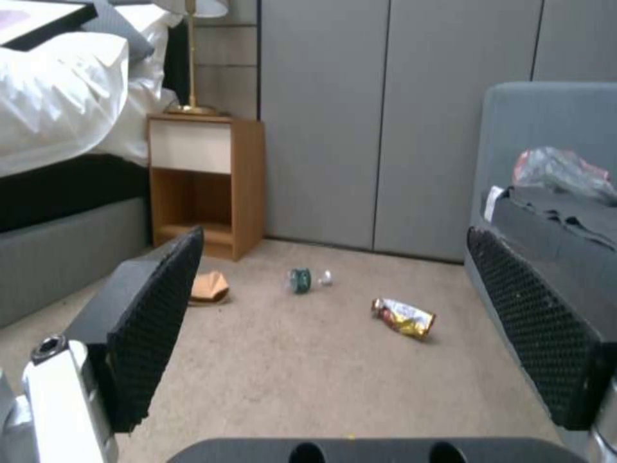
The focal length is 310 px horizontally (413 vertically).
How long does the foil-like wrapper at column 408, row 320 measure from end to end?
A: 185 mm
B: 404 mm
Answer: A
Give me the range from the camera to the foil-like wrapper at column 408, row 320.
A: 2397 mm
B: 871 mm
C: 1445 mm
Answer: B
